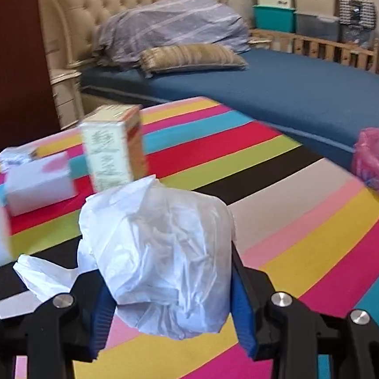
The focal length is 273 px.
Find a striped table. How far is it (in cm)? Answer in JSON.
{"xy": [305, 244], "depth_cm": 23.7}
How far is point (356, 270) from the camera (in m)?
0.202
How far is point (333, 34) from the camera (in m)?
2.366
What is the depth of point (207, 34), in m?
1.753
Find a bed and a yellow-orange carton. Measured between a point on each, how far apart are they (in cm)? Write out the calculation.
Bed: at (283, 91), depth: about 105.3 cm
Yellow-orange carton: at (115, 146), depth: about 26.7 cm
Difference in the image plane: about 63.7 cm
Depth difference = 105.3 - 26.7 = 78.6 cm
Straight-line distance = sqrt(difference in the image plane^2 + depth difference^2) = sqrt(63.7^2 + 78.6^2) = 101.2 cm
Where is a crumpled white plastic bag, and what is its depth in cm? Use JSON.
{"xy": [161, 258], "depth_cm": 8.8}
